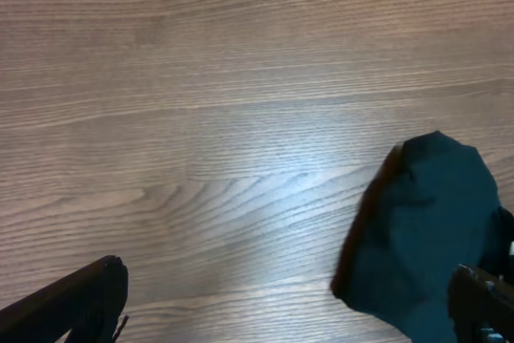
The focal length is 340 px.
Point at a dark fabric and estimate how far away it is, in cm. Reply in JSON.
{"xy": [441, 226], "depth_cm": 38.1}
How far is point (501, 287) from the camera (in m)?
0.07
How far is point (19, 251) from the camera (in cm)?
34.9
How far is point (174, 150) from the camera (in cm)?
39.2
